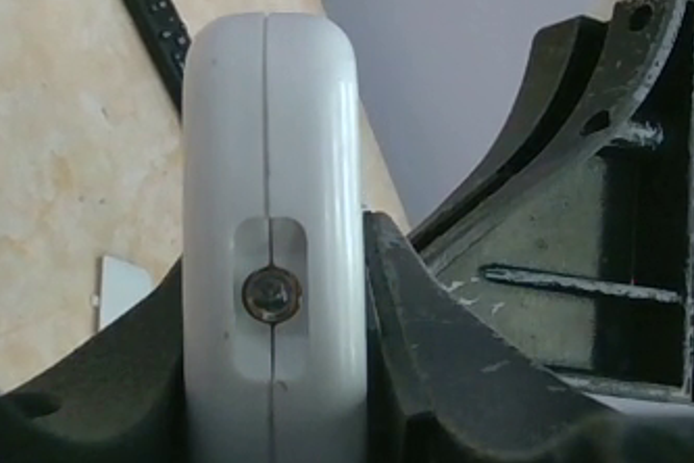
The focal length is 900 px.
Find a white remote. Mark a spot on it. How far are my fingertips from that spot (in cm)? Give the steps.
Where the fingertips would meet: pixel (302, 234), depth ≈ 14.9 cm
White remote: pixel (276, 159), depth ≈ 8.1 cm
Ahead = object depth − fingertip depth = 8.1 − 14.9 = -6.8 cm
Right of the fingertips ≈ -0.2 cm
Down from the fingertips ≈ -1.5 cm
Total distance = √(ahead² + right² + down²) = √((-6.8)² + (-0.2)² + (-1.5)²) = 7.0 cm
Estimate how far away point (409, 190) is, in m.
0.878
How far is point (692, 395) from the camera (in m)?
0.205
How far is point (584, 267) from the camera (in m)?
0.214
